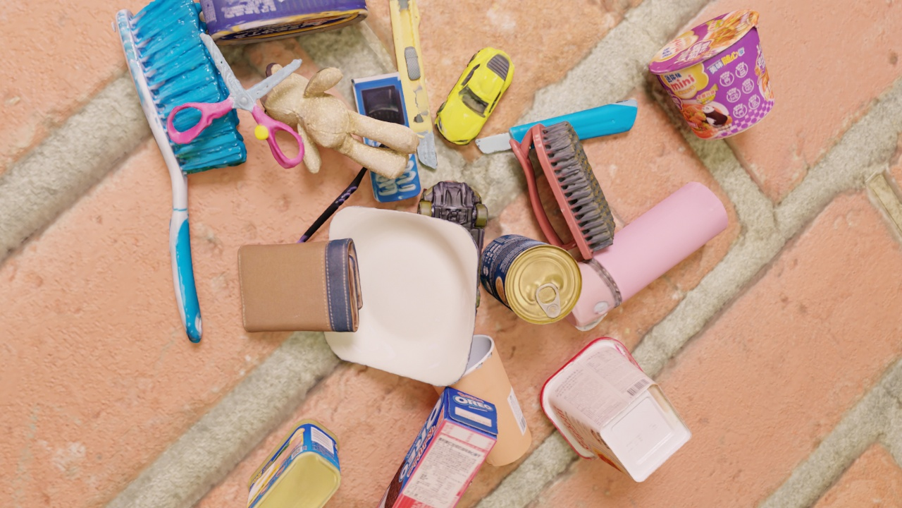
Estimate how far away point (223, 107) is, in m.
0.554
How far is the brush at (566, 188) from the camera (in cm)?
67.0
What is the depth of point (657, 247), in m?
0.670
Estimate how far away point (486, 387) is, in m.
0.638
